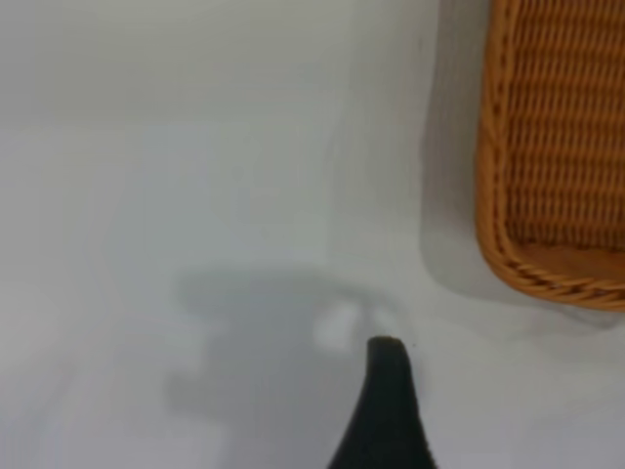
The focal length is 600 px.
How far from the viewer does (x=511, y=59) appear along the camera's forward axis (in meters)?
0.33

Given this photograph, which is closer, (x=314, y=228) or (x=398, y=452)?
(x=398, y=452)

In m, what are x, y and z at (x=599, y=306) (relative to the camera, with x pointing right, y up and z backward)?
(0.139, -0.032, -0.300)

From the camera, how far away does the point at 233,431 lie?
373 millimetres

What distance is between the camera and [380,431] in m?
0.09

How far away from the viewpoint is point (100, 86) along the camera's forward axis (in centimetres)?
39.3

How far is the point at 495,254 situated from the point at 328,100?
16.4 cm

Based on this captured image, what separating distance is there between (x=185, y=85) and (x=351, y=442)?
0.35 metres

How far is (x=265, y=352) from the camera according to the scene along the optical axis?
0.38 meters

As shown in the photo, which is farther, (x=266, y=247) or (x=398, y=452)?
(x=266, y=247)

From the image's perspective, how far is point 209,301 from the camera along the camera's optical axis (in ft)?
1.25

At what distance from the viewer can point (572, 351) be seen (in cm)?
39.2

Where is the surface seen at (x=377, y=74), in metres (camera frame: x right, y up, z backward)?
(0.039, 0.113, -0.406)

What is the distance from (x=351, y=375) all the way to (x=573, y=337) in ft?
0.48

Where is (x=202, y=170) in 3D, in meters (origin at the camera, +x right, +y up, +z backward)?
(-0.076, 0.047, -0.391)

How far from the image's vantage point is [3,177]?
382 mm

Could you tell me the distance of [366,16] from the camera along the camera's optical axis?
16.15 inches

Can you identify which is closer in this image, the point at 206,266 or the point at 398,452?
the point at 398,452

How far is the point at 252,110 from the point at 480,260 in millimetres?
181

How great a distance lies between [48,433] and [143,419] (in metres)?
0.06

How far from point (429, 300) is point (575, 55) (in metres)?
0.19
